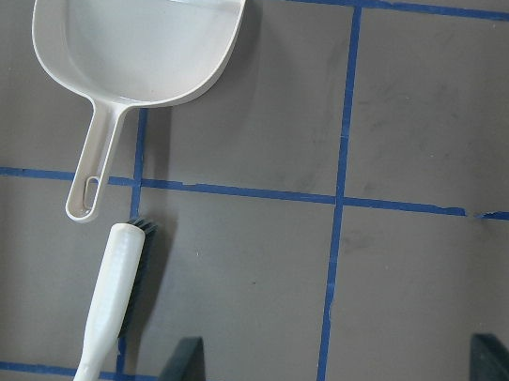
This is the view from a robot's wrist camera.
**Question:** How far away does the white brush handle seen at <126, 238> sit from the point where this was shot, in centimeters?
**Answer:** 46.5 centimeters

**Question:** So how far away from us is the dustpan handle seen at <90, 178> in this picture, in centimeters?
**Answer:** 45.4 centimeters

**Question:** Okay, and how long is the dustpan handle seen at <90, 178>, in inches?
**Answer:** 4.9 inches

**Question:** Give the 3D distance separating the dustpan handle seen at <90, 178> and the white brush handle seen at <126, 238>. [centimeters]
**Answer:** 7.3 centimeters

